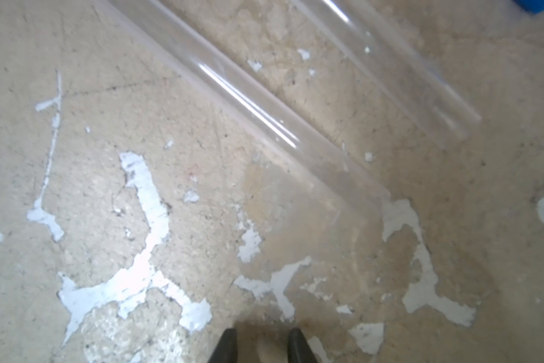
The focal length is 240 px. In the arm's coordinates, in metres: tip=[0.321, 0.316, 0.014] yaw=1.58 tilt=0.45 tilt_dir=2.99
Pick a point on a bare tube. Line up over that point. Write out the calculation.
Bare tube: pixel (348, 21)
Where the gripper would land: (262, 339)
Error right in the picture ≈ 0.033 m
Error up in the picture ≈ 0.120 m
Picture right, in the arm's axes = (cos(yaw), sin(yaw)) = (cos(1.58), sin(1.58)) = (-0.009, 1.000)
Picture up, in the arm's axes = (-sin(yaw), cos(yaw)) = (-1.000, -0.009)
Move = error right × picture right + error up × picture up = 0.033 × (-0.009, 1.000) + 0.120 × (-1.000, -0.009) = (-0.120, 0.032) m
New position = tip + move = (0.321, 0.316) + (-0.120, 0.032) = (0.201, 0.348) m
Length of the move = √((-0.120)² + 0.032²) = 0.124 m
Lined up to begin with (within 0.02 m)? 0.124 ≥ 0.02, so no
